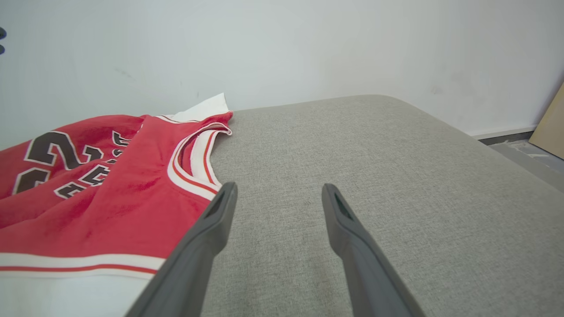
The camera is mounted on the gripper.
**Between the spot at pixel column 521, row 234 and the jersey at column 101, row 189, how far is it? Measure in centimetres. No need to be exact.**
37 cm

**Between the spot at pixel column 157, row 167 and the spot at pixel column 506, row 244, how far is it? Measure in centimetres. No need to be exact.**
33 cm

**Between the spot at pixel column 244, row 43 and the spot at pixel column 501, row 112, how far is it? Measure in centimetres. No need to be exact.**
93 cm

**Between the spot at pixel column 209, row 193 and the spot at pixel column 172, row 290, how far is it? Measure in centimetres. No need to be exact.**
14 cm

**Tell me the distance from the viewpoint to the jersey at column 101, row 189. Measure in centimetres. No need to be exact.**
20 cm

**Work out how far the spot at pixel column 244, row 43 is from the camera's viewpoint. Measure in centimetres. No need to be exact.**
52 cm

